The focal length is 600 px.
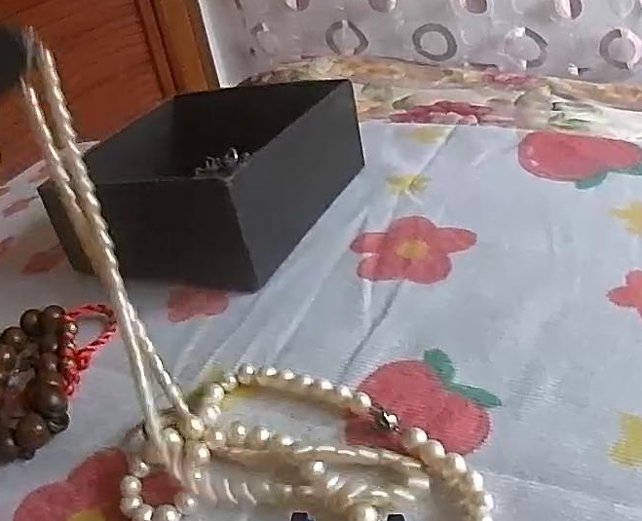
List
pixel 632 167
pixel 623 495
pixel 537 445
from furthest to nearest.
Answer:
pixel 632 167, pixel 537 445, pixel 623 495

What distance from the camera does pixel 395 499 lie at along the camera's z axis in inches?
6.30

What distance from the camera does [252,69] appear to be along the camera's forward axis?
239.2 centimetres

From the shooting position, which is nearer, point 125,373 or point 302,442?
point 302,442

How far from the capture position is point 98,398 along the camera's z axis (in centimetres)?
22.7

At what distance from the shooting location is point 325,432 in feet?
0.618

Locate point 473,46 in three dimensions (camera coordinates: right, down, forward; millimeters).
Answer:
(525, -782, 2002)

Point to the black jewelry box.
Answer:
(211,178)

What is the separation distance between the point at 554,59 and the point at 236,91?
1871 mm

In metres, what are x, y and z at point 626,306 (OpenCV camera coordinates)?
(0.119, 0.014, 0.213)

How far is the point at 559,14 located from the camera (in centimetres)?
180.8

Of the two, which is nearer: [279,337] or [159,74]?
[279,337]

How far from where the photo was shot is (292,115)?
345mm

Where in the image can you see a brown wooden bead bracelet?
(21, 383)

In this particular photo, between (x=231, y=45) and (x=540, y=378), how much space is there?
240.2 centimetres

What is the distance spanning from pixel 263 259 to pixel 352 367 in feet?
0.243

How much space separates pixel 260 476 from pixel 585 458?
0.101 m

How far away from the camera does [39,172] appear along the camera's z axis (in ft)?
1.724

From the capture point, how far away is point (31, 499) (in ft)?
0.614
